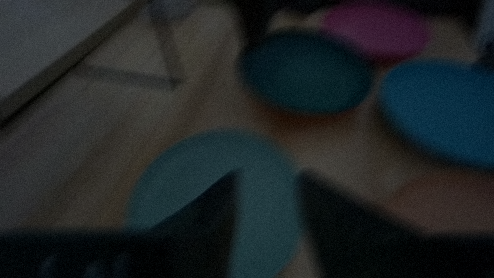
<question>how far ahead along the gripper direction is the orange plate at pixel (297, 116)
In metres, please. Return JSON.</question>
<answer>{"estimate_m": 0.229}</answer>
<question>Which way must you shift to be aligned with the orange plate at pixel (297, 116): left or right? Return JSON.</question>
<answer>{"estimate": "right"}</answer>
